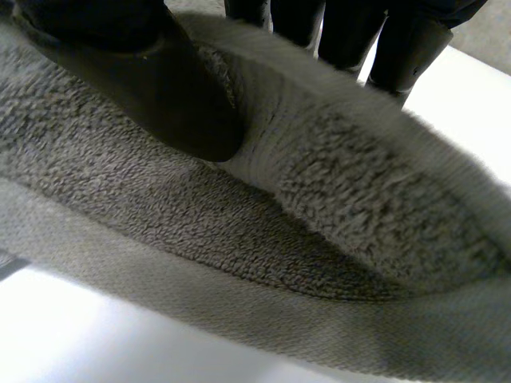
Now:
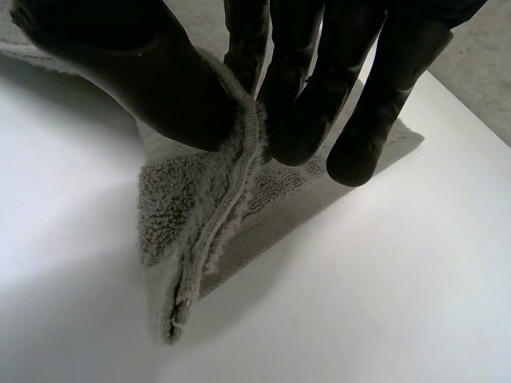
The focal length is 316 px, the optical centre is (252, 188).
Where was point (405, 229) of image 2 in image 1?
out of view
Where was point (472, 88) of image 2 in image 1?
out of view
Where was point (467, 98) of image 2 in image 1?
out of view
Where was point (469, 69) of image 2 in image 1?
out of view
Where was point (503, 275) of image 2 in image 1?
out of view
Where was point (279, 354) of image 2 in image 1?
out of view
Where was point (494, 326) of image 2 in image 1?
out of view
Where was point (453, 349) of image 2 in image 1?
out of view
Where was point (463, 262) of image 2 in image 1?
out of view
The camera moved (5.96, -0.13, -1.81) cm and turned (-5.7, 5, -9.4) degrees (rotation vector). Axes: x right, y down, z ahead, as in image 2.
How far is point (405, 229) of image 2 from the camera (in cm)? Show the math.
Same point in image 1: out of view, so can't triangulate
Depth ≈ 25.0 cm
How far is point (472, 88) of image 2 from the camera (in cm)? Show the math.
Same point in image 1: out of view, so can't triangulate
Depth ≈ 56.1 cm
